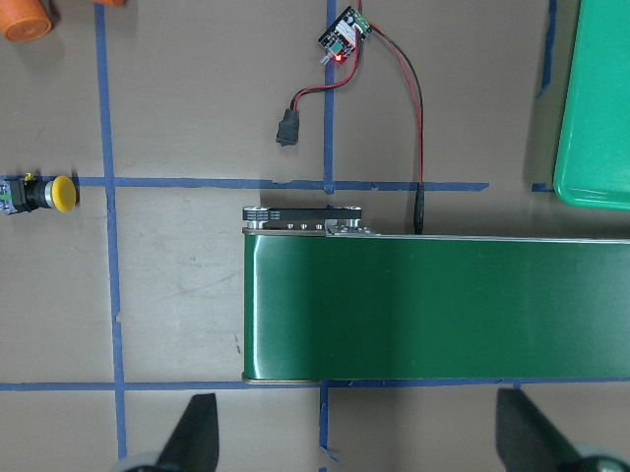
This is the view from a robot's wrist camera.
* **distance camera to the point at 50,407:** 53.2 centimetres
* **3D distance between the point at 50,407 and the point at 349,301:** 37.8 centimetres
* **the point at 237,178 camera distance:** 50.5 centimetres
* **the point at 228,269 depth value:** 52.0 centimetres
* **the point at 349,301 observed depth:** 45.6 centimetres
